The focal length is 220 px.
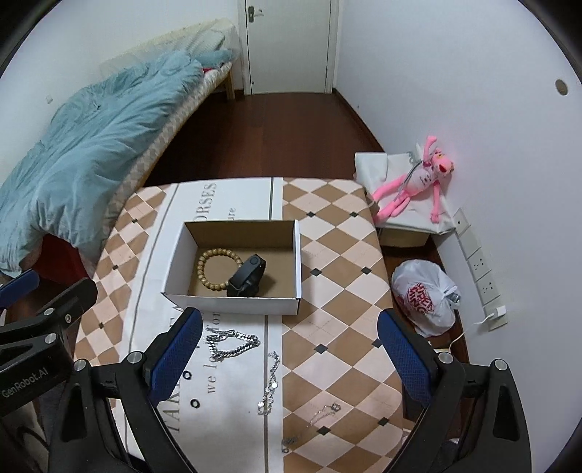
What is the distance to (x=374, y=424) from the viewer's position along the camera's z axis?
0.22 metres

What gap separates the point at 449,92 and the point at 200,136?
1577 millimetres

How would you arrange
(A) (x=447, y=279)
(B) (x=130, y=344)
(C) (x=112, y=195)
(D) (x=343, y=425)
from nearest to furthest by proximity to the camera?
(D) (x=343, y=425), (B) (x=130, y=344), (C) (x=112, y=195), (A) (x=447, y=279)

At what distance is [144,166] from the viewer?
23.21 inches

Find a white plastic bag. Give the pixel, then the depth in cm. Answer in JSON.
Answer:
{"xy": [426, 295], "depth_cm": 59.0}

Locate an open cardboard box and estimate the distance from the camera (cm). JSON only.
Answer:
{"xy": [175, 266], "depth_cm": 29.1}

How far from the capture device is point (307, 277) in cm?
35.0

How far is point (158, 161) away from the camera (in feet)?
4.18

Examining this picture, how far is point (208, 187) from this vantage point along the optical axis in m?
0.47

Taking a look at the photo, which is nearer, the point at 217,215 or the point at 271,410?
the point at 271,410

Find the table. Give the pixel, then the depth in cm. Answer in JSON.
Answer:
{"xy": [338, 262], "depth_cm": 36.3}

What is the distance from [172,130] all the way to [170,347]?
0.94m

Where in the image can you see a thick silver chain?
[233, 344]

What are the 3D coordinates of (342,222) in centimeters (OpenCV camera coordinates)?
(9.9, -4.6, 41.0)

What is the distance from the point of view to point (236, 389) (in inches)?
9.98

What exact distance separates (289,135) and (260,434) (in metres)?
1.58

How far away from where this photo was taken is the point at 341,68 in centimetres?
164.5

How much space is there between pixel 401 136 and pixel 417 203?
0.46 metres

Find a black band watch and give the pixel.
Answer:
[247,278]

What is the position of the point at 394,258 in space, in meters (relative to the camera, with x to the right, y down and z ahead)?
(0.437, 0.044, 0.864)

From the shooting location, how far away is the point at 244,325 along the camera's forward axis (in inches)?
12.05

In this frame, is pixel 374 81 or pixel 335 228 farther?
pixel 374 81

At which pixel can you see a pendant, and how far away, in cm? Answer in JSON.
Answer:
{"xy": [324, 411], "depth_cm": 23.7}
